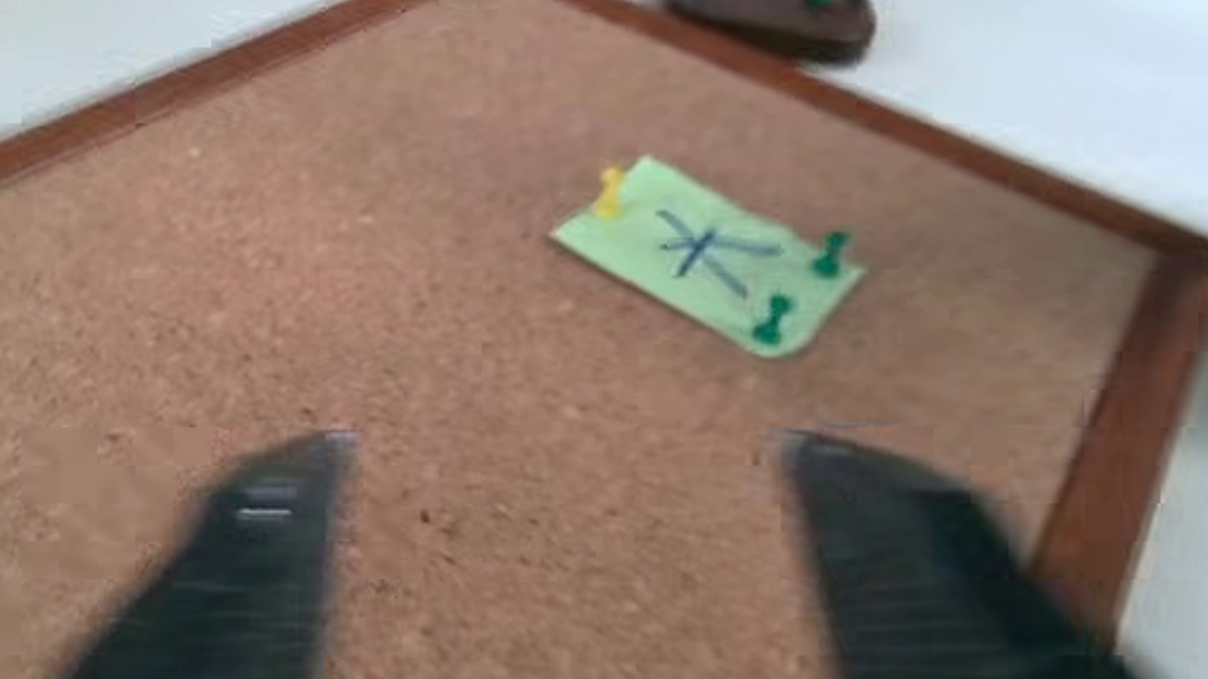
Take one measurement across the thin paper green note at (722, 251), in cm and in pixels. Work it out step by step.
Physical size ≈ 7.0 cm
Opposite edges: (617, 192), (830, 312)
Size in the image = √((830 − 617)² + (312 − 192)²) = 244 px
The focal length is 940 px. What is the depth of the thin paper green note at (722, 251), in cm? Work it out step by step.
Distance from the camera = focal length × physical size / size in the image = 940 × 7.0 / 244 = 27.0 cm
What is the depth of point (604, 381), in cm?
22.5
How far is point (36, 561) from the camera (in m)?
0.178
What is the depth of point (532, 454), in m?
0.207
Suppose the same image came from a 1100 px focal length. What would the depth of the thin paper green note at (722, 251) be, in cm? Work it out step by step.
Distance from the camera = focal length × physical size / size in the image = 1100 × 7.0 / 244 = 31.6 cm
